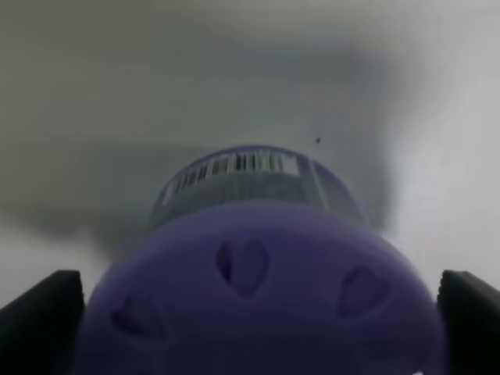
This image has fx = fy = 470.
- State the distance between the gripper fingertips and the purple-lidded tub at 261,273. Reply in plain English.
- The gap from the gripper tips to the purple-lidded tub at 261,273 is around 0.038 meters.
